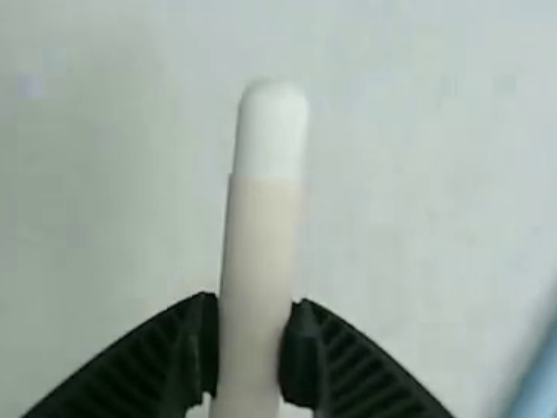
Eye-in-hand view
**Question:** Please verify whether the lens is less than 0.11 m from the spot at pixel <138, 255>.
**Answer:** no

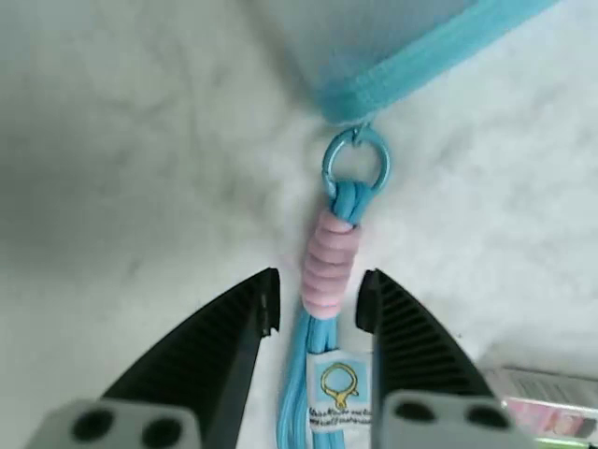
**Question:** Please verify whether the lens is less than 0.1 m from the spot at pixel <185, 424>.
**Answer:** yes

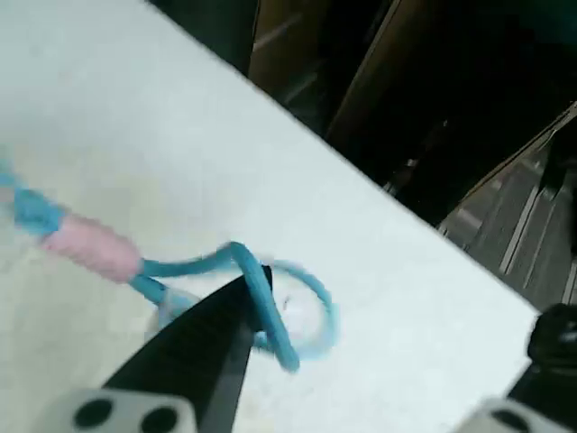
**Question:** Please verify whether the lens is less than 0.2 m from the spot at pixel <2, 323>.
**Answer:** no

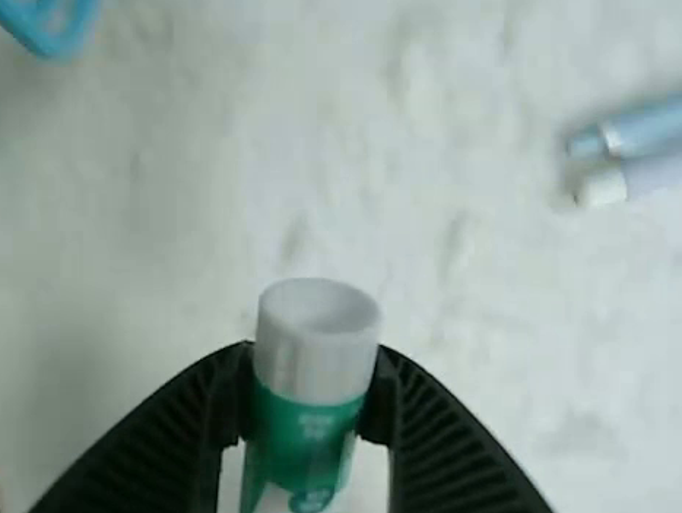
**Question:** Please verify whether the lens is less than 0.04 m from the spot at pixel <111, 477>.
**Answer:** no

